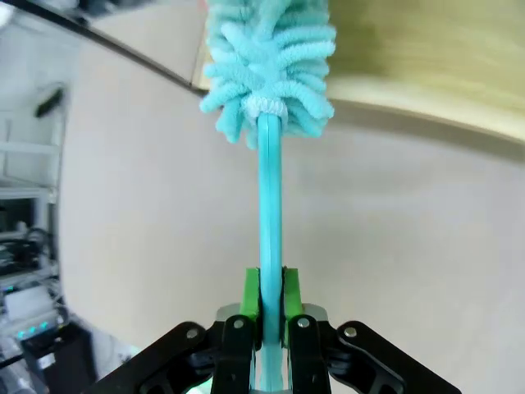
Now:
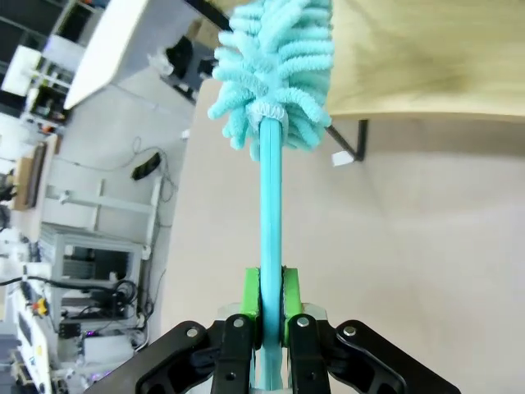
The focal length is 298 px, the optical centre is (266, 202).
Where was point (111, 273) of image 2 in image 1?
[21, 223]
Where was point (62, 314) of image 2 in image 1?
out of view
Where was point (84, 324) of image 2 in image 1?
[4, 281]
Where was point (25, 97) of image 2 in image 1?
out of view
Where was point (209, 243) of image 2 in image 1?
[98, 206]
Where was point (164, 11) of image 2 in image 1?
out of view
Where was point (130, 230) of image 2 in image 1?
[36, 173]
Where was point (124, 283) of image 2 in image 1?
[34, 232]
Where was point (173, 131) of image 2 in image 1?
[77, 64]
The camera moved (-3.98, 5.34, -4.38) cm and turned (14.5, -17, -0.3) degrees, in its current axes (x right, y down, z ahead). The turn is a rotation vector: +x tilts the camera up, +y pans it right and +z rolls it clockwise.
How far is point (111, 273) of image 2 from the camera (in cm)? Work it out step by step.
Same point in image 1: (21, 223)
Lens distortion: too large to triangulate
Depth: about 170.5 cm
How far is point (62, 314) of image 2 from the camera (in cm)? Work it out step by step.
Same point in image 1: out of view, so can't triangulate
Depth: about 145.4 cm
